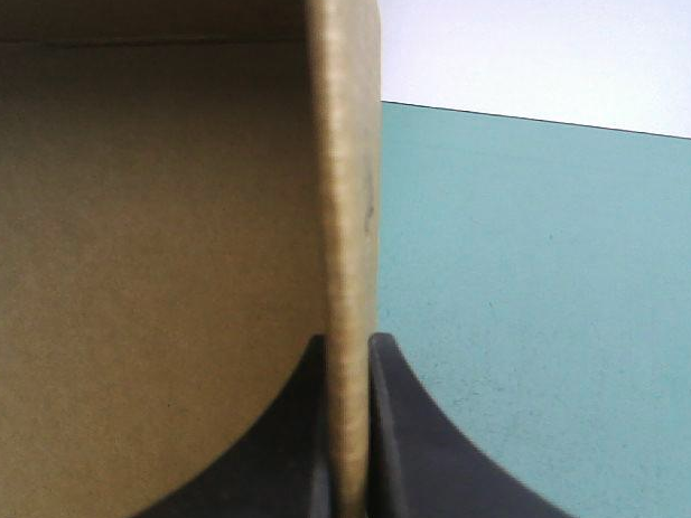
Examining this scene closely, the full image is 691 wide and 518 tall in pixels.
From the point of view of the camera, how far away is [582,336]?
45.0cm

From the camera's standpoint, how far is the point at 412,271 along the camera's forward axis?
484 mm

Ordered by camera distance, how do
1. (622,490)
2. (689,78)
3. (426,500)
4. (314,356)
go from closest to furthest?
(426,500) < (314,356) < (622,490) < (689,78)

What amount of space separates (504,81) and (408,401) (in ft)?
1.852

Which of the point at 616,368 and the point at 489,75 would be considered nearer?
the point at 616,368

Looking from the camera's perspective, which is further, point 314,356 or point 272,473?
point 314,356

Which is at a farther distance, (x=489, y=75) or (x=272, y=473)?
(x=489, y=75)

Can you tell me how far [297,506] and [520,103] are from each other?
0.598 m

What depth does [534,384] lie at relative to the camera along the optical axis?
0.433 m

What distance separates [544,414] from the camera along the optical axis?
0.422m

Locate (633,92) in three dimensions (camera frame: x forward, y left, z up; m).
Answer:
(0.575, -0.301, 0.175)

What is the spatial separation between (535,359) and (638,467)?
0.097 meters

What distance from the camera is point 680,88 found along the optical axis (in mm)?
568

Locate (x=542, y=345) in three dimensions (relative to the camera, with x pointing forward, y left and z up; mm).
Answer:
(447, -157, -68)

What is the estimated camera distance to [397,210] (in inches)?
20.35

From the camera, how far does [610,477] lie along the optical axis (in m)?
0.400

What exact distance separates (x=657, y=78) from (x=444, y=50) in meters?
0.221

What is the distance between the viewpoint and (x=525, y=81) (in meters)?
0.587

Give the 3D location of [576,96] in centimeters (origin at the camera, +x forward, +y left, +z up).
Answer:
(58.4, -24.5, 17.3)

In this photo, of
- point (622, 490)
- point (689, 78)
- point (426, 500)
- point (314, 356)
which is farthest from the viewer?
point (689, 78)

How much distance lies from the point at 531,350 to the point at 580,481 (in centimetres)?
9.6

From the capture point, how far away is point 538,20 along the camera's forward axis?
566 millimetres

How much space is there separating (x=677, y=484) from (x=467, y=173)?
11.77 inches
